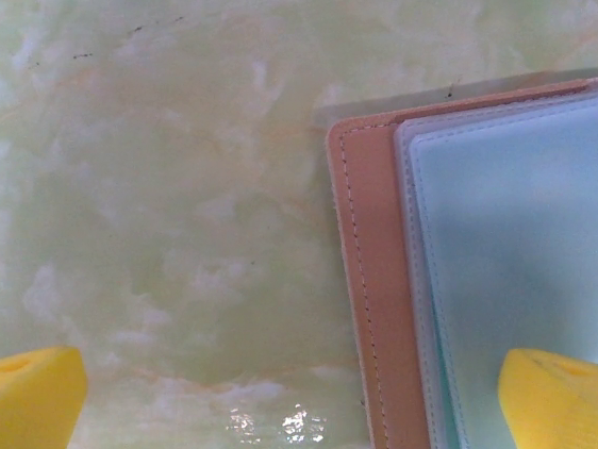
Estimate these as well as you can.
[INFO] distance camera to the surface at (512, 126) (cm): 9.5
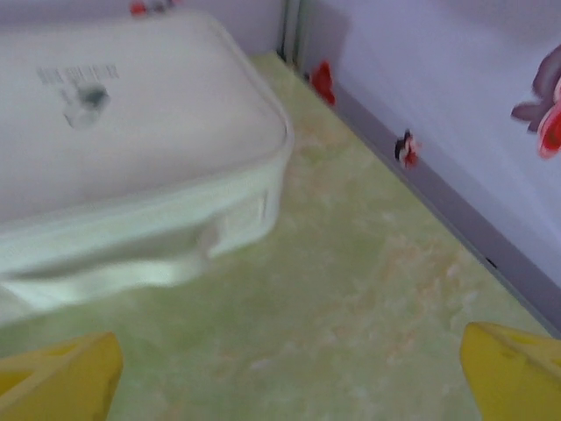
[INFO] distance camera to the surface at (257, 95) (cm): 25.6
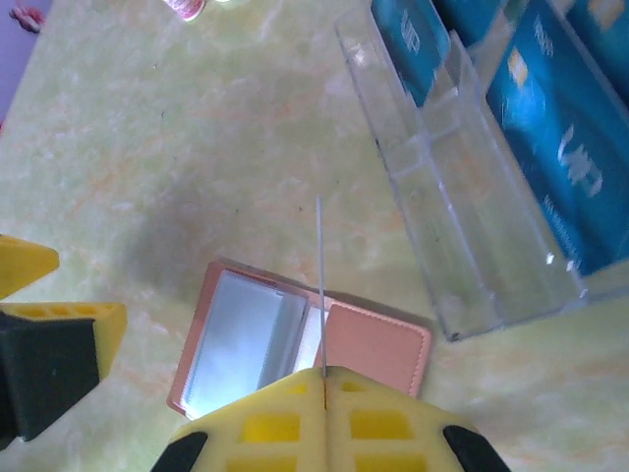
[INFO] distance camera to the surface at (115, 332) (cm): 20.0
